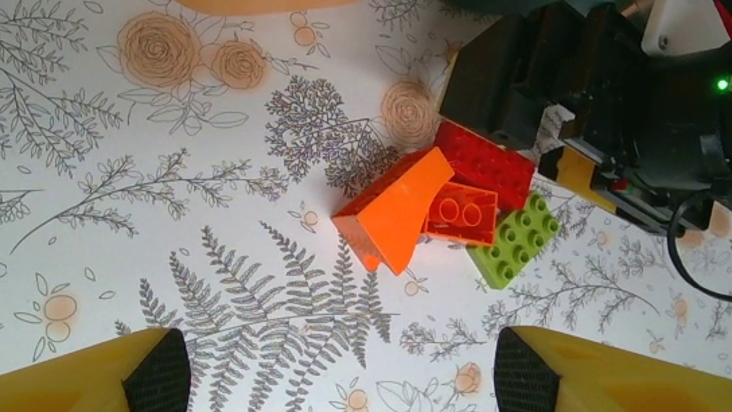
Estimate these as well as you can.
On the horizontal axis of the image, the gripper is positioned relative to the red brick at pixel (485, 163) on the left.
In image coordinates, the orange wedge at pixel (394, 209) lies on the following side of the gripper: right.
